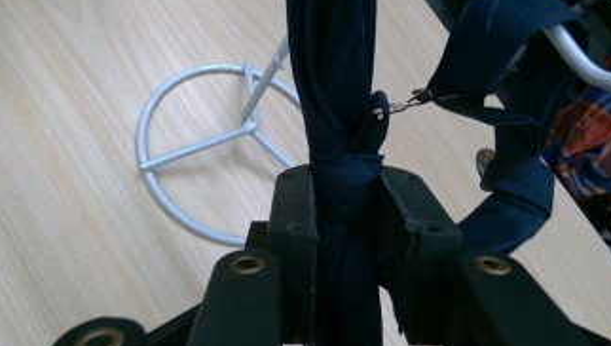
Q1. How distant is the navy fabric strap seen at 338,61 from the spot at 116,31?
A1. Around 242 millimetres.

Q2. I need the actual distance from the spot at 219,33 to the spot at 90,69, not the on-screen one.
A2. Around 99 millimetres.

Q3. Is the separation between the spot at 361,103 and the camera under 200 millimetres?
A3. Yes.

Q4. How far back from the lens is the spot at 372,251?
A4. Around 96 millimetres.

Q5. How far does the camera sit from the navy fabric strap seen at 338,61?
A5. Around 95 millimetres.

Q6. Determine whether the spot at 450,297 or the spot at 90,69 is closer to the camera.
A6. The spot at 450,297.

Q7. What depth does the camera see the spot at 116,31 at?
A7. Around 282 millimetres.

